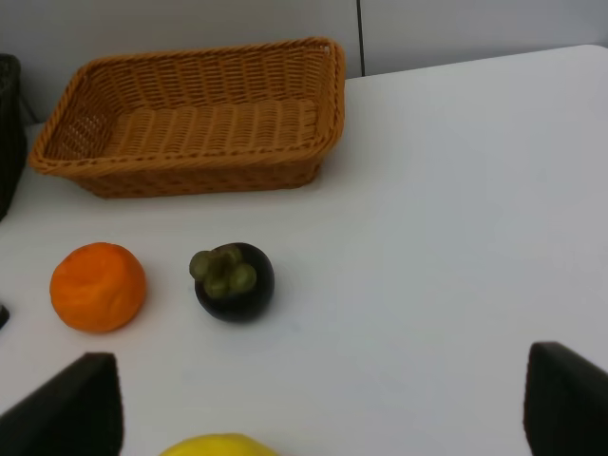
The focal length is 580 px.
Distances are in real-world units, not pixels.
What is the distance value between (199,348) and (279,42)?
35.8 cm

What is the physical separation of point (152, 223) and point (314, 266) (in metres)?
0.169

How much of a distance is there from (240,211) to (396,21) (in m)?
0.305

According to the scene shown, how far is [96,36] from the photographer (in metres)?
0.682

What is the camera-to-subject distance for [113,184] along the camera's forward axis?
0.550 m

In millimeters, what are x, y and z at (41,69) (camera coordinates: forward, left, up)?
(716, 324, 195)

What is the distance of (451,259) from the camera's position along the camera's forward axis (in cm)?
47.2

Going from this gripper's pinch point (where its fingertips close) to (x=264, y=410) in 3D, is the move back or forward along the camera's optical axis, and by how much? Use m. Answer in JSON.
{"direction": "forward", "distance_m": 0.284}

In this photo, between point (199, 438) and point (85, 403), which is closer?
point (85, 403)

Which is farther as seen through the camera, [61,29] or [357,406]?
[61,29]

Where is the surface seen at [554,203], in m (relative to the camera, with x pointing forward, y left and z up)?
(0.500, -0.212, 0.021)

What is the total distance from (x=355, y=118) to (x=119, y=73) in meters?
0.273

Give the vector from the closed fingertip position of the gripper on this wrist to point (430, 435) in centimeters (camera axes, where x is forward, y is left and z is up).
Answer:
(25.8, -7.8, -10.4)

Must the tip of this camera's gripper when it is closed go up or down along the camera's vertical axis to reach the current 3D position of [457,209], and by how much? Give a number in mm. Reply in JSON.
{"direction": "up", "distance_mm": 47}

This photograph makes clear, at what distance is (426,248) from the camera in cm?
48.3

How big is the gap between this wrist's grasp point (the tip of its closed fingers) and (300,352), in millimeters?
317

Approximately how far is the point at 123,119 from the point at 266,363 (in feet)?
1.274

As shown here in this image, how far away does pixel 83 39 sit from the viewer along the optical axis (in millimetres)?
685

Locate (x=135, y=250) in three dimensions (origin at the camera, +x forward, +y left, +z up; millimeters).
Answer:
(528, 155, -20)

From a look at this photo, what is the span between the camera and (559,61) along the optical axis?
0.642m

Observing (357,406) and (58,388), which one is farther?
(357,406)

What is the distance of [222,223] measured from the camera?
0.536m

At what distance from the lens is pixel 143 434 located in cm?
40.4

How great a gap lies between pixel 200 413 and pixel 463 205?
0.280 m

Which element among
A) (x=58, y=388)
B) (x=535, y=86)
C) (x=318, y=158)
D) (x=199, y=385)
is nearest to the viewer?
(x=58, y=388)

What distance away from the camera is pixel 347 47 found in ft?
2.288

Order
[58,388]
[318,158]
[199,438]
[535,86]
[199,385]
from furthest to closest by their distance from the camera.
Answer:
[535,86] → [318,158] → [199,385] → [199,438] → [58,388]
